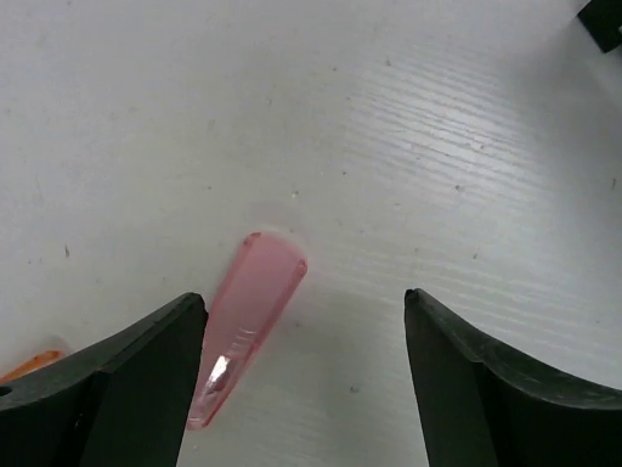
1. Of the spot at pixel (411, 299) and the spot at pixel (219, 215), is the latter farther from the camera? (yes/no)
Yes
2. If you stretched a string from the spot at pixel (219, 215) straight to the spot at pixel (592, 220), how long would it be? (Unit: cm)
About 14.8cm
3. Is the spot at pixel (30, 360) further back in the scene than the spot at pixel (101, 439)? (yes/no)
Yes
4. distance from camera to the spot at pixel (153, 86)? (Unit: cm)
About 20.0cm
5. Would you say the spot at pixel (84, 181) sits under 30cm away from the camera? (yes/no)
Yes
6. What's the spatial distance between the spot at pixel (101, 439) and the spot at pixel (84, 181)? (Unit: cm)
About 14.8cm
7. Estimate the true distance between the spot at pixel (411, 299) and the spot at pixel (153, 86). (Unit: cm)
About 13.7cm
